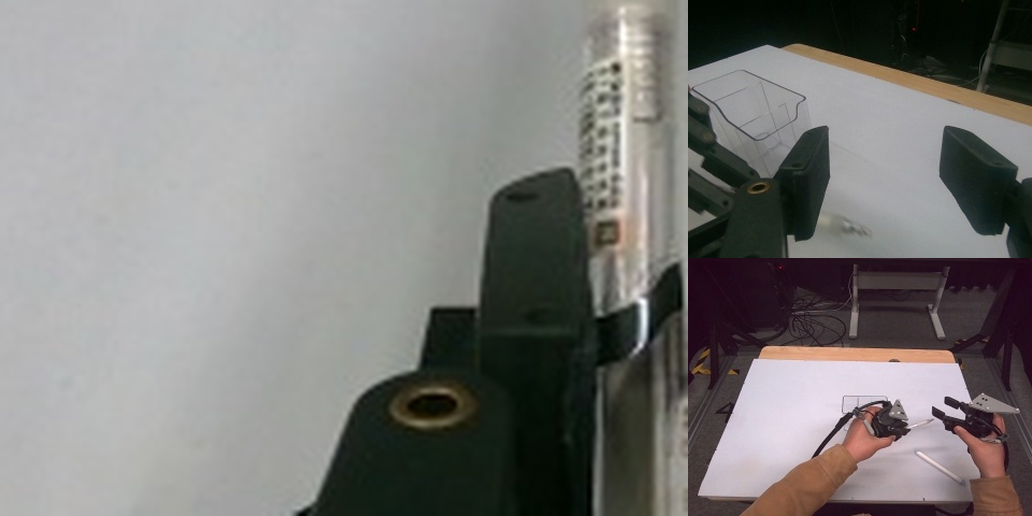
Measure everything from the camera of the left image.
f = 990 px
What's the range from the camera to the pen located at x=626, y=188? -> 9.2 centimeters
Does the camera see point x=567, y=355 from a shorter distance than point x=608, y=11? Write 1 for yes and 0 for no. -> 1
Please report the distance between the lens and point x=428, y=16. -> 23.6 centimeters
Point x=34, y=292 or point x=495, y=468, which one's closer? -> point x=495, y=468
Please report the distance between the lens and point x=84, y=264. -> 22.5 centimeters
